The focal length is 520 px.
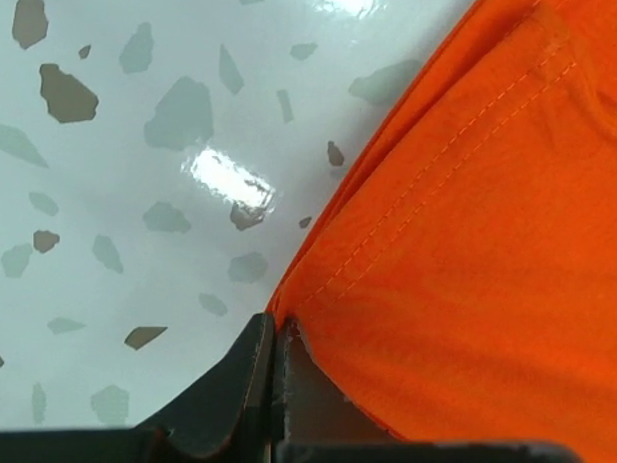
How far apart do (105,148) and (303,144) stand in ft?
0.226

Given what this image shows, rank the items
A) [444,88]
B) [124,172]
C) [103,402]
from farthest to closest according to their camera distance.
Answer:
1. [103,402]
2. [124,172]
3. [444,88]

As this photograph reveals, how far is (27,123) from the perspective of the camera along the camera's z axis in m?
0.180

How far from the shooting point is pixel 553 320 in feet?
0.562

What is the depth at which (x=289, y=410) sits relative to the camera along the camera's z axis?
0.080 meters

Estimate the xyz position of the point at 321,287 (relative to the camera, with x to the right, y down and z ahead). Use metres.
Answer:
(0.004, 0.018, 0.171)

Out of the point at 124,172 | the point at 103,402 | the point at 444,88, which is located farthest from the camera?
the point at 103,402

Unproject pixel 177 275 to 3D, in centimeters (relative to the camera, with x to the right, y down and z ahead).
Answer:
(-4.8, 1.6, 19.2)

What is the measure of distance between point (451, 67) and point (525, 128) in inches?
1.16

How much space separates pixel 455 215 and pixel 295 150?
56 mm

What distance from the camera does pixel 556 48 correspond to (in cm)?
14.9

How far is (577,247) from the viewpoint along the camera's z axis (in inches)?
6.54

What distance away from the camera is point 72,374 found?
8.19 inches

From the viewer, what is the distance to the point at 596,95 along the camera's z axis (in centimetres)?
15.4

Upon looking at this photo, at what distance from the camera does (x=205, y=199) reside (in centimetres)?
18.2

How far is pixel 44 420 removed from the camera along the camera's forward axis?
8.51 inches

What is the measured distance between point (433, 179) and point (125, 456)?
143 millimetres

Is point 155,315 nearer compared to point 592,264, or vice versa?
point 592,264

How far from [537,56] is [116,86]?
13.3cm

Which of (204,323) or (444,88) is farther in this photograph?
(204,323)

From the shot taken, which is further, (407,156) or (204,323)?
(204,323)

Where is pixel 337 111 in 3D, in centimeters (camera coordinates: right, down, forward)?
(0.9, -3.9, 17.0)

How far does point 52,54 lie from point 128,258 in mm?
74
